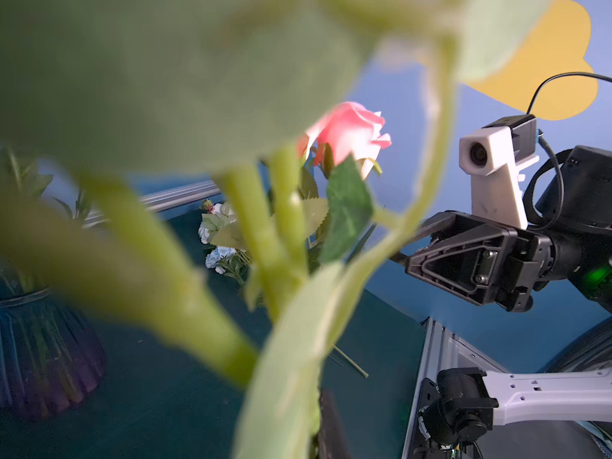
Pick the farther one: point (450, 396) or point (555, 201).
point (450, 396)
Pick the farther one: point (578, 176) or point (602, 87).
point (602, 87)
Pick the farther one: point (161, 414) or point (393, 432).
point (393, 432)
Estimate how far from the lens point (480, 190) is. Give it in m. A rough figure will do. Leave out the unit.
0.24
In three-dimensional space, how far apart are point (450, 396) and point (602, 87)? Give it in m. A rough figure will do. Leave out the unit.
0.56
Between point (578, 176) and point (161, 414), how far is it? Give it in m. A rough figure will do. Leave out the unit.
0.55
